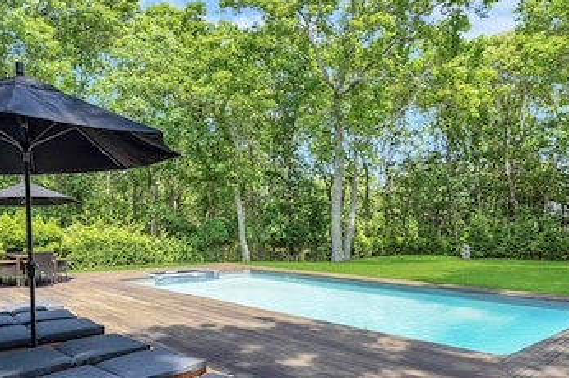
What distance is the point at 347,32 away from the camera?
1510cm

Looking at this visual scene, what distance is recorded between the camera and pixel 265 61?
15958 millimetres

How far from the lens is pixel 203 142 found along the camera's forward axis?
16.2 meters

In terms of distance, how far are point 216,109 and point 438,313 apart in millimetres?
10790

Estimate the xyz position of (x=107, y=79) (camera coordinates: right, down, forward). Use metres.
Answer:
(-5.87, -3.55, 14.79)

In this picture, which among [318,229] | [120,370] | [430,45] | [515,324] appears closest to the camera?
[120,370]

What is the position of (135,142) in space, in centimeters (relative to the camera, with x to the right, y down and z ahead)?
(-118, -36, 350)

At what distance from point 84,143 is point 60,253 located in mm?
9394

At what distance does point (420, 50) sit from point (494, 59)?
215 inches

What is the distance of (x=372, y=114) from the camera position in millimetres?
16135

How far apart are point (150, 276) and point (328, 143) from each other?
9984 millimetres

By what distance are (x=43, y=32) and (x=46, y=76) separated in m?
1.38

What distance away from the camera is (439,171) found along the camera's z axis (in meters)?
20.7

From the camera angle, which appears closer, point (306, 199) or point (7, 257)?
point (7, 257)

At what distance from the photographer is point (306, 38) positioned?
50.8ft

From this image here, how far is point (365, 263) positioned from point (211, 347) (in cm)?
1110

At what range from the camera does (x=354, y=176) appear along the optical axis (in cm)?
1816

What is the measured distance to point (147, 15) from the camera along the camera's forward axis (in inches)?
685

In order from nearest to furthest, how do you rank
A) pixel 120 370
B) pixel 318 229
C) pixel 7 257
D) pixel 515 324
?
pixel 120 370, pixel 515 324, pixel 7 257, pixel 318 229

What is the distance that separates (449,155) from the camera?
2167 centimetres

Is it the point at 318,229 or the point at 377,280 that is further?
the point at 318,229

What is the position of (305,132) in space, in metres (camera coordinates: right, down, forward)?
(0.79, -2.37, 19.96)

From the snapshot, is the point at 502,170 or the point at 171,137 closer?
the point at 171,137
